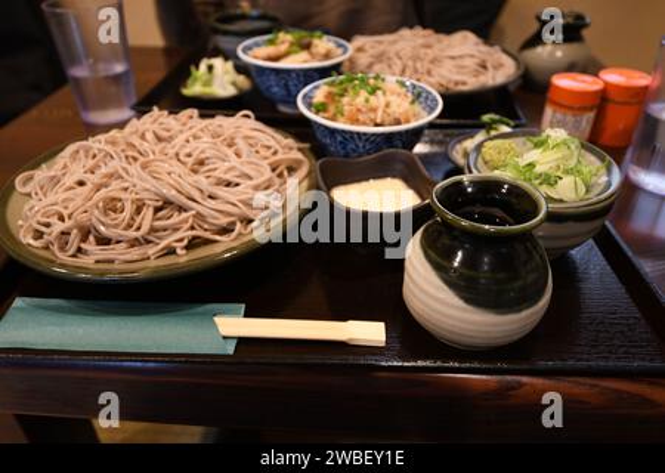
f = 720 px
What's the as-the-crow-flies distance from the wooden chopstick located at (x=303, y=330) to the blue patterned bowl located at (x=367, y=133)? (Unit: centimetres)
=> 18.8 cm.
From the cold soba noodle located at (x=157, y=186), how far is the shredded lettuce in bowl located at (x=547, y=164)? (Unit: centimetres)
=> 26.6 cm.
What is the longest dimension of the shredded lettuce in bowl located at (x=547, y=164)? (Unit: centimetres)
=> 8.5 cm.
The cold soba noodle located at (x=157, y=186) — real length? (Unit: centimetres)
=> 20.5 cm.
